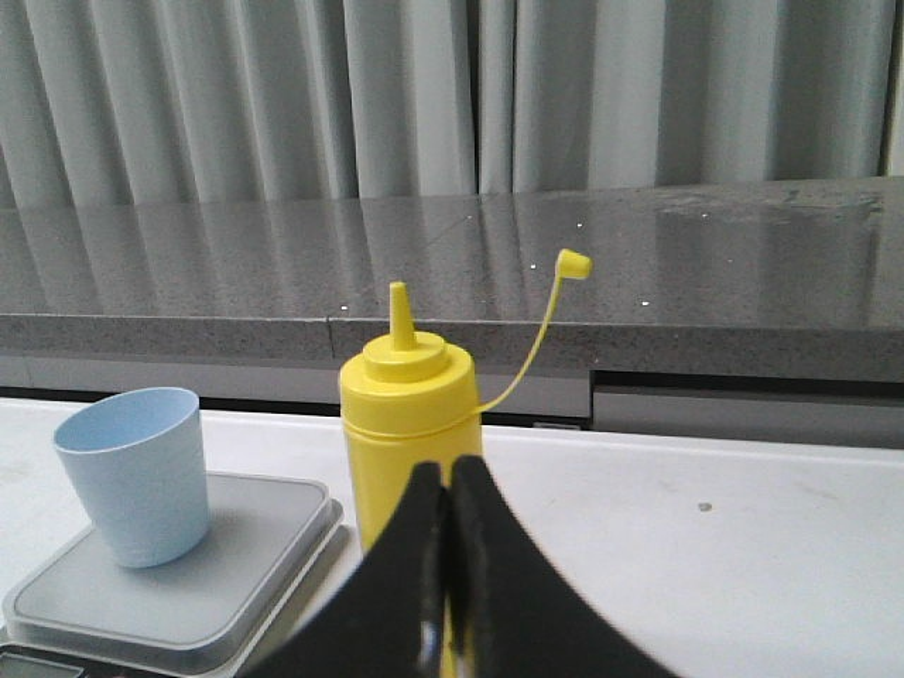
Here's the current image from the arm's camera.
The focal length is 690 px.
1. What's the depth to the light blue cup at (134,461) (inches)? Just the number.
14.5
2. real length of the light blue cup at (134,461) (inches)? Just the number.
4.0
